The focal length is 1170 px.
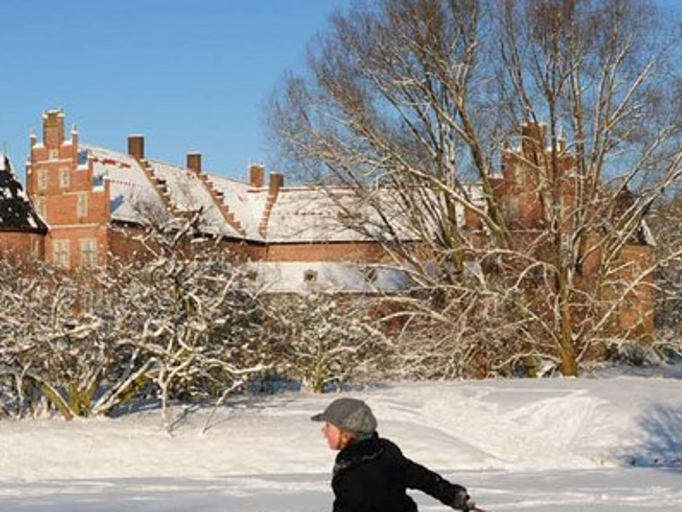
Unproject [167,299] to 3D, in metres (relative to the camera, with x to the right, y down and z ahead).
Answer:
(-3.41, 0.89, 23.34)

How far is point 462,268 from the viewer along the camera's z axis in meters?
34.5

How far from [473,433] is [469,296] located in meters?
9.62

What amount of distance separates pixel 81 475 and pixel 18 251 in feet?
22.8

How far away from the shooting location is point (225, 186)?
70842 mm

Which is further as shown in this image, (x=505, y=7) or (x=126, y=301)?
(x=505, y=7)

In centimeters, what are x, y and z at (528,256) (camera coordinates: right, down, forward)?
(542, 3, 3360)

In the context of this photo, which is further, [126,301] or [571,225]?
[571,225]

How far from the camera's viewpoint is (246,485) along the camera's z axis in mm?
17868

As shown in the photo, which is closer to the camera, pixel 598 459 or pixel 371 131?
pixel 598 459

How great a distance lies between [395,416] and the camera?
2510cm

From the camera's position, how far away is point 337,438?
6.73 meters

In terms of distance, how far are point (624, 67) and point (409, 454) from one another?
683 inches

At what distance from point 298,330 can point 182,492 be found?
11.7 metres

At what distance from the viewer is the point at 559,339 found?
3357 cm

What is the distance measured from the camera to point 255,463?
21697 millimetres

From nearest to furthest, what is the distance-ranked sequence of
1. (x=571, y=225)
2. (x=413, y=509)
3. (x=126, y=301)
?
1. (x=413, y=509)
2. (x=126, y=301)
3. (x=571, y=225)

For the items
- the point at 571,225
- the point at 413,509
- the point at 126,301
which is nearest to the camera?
the point at 413,509

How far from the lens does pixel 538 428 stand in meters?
25.2

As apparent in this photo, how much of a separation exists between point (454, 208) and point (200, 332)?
14350mm

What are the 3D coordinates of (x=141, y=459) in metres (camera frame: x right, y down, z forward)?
(-3.71, 3.80, 21.77)

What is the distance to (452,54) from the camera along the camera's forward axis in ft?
114

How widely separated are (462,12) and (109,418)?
56.0ft
